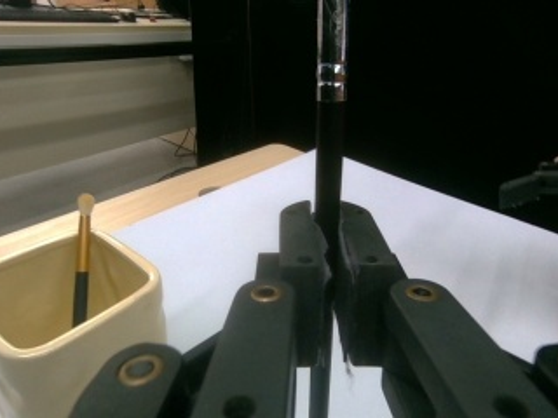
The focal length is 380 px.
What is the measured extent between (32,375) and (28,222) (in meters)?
1.547

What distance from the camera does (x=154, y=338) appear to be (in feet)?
0.719

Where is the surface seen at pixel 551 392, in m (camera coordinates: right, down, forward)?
(0.040, 0.027, 0.054)

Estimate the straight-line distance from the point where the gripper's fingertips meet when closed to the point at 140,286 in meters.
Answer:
0.158

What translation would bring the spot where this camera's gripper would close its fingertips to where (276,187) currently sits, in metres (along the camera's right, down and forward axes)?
(-0.016, -0.039, 0.450)

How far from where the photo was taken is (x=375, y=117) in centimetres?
117.8

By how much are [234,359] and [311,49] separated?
1.327 meters

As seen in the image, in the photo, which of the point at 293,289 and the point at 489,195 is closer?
the point at 293,289

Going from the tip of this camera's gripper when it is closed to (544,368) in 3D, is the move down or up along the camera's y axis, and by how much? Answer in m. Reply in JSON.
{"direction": "down", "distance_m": 0.017}

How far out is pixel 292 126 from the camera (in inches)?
56.40

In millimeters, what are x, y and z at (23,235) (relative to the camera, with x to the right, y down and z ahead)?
(-294, 31, 436)

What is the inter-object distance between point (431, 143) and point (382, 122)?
166 millimetres

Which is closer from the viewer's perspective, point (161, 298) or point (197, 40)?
point (161, 298)

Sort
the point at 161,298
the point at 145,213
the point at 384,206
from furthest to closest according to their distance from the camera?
the point at 384,206 > the point at 145,213 > the point at 161,298

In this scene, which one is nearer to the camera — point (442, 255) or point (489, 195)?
point (442, 255)

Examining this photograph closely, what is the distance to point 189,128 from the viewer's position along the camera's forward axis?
1948mm

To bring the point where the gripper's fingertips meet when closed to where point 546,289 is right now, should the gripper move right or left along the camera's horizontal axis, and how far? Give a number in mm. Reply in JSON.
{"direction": "right", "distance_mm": 289}

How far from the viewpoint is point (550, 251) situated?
1.595ft

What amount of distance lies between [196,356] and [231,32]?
1497mm

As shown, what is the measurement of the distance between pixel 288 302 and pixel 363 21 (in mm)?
1213

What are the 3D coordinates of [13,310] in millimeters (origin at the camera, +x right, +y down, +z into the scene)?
(-156, 60, 223)

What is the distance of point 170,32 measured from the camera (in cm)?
156.8

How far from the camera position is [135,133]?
1.694 meters

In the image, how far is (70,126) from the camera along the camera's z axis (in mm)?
1440

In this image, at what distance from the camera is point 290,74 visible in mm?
1350

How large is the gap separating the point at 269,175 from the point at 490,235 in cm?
33.0

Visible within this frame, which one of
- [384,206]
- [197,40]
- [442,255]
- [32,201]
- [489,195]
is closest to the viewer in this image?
[442,255]
